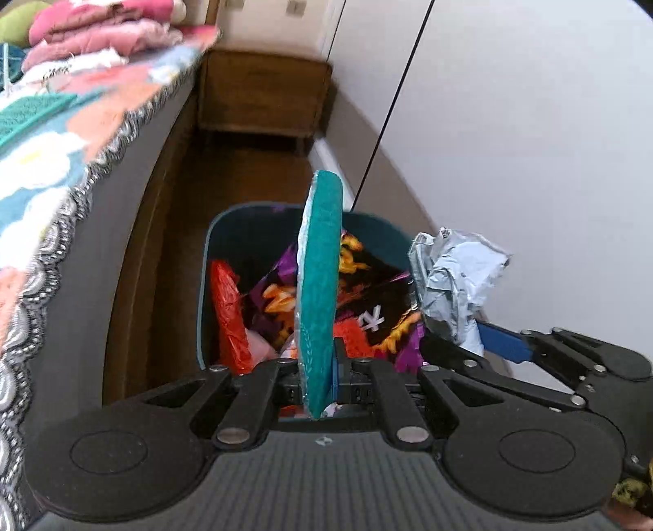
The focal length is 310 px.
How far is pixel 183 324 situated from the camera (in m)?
0.61

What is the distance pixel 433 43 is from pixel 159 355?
0.86m

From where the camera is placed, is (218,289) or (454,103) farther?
(454,103)

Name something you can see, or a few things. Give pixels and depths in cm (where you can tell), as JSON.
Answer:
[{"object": "flat teal packet", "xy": [319, 286]}, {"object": "dark teal trash bin", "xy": [229, 228], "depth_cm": 27.1}]

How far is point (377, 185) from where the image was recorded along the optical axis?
76.0 centimetres

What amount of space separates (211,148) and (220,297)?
3.349 feet

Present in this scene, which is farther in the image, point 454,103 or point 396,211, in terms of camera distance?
point 396,211

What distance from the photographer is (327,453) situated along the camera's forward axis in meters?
0.05

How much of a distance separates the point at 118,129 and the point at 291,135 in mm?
868

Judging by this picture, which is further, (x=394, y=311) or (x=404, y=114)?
(x=404, y=114)

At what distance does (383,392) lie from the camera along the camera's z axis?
78mm

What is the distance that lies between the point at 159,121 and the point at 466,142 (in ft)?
1.83

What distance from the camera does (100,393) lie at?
0.803ft

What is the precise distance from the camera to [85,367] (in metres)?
0.22

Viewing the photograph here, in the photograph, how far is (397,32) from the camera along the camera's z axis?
59.6cm

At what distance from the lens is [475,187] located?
1.452 feet

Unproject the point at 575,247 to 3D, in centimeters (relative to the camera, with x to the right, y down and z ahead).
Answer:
(29.6, -2.9, 27.2)

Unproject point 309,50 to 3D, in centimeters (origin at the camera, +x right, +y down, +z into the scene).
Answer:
(-6.3, -86.0, 96.2)
